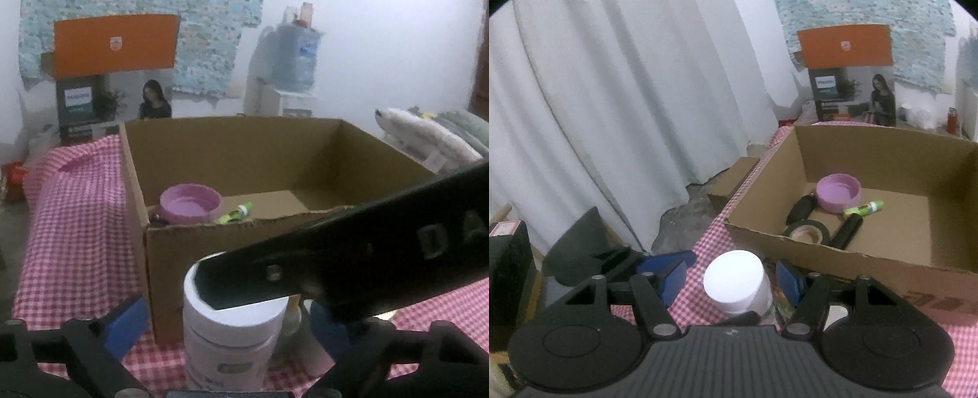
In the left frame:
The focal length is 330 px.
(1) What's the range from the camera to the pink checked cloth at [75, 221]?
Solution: 33.9 centimetres
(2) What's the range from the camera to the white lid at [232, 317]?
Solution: 13.2 centimetres
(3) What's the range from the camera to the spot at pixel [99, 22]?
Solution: 87.6 centimetres
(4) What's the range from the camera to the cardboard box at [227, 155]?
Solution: 39.7 centimetres
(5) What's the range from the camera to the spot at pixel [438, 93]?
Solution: 233.5 centimetres
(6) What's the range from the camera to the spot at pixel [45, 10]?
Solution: 124.0 centimetres
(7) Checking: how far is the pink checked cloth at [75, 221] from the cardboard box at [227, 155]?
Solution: 19.8 centimetres
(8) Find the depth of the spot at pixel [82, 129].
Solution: 104.0 centimetres
